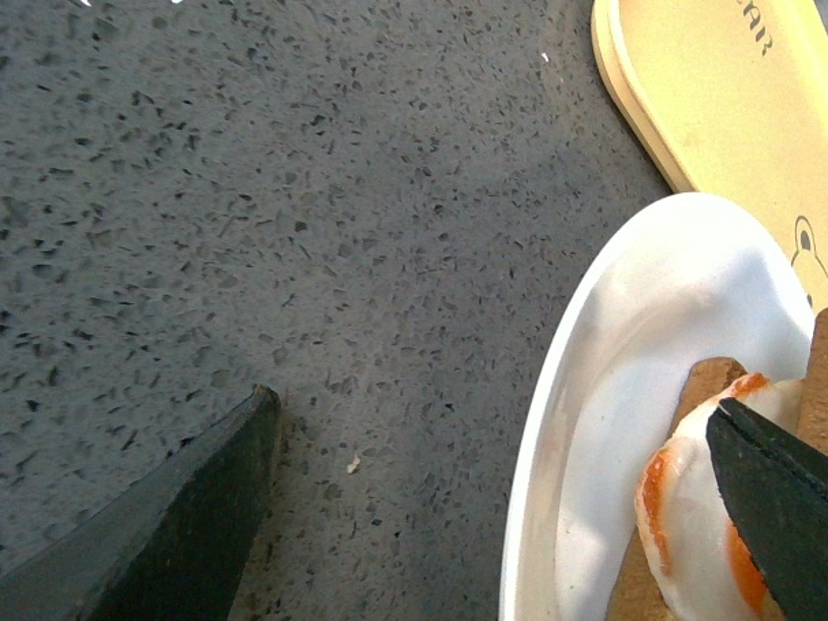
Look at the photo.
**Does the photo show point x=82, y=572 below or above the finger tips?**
Below

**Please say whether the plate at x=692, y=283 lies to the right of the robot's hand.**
Yes

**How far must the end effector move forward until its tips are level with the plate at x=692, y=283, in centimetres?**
6.7 centimetres

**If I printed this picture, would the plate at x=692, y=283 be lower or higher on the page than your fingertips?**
Higher

